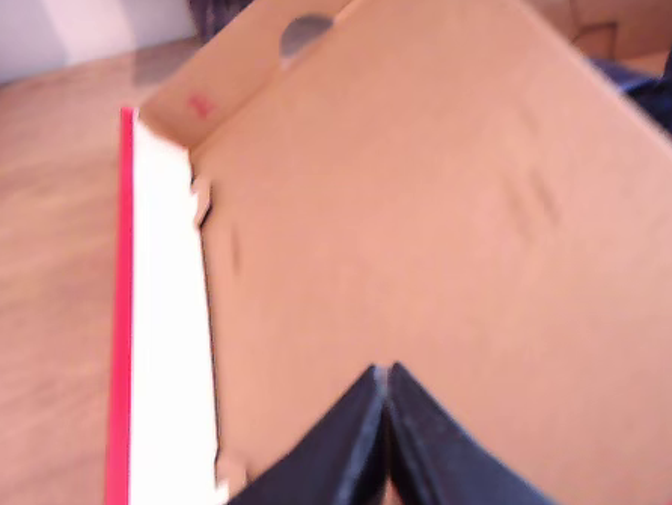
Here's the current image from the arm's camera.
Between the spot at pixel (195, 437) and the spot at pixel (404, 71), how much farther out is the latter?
Approximately 2.2 inches.

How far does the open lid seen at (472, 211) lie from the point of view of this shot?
Approximately 10.0 inches.

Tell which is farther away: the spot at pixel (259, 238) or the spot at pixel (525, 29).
The spot at pixel (259, 238).

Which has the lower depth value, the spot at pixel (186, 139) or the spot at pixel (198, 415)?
The spot at pixel (198, 415).

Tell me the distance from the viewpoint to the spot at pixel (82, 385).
Approximately 13.0 inches.

